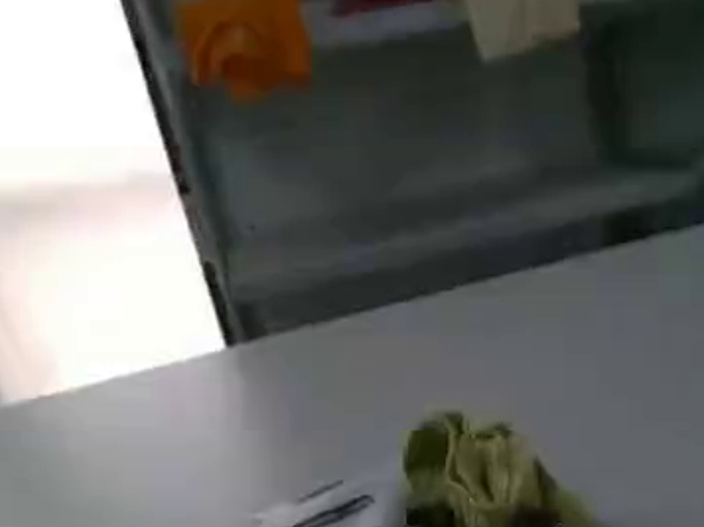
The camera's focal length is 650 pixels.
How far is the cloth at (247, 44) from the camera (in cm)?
95.0
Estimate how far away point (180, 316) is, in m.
1.66
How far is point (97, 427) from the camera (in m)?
0.47
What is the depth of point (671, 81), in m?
1.49
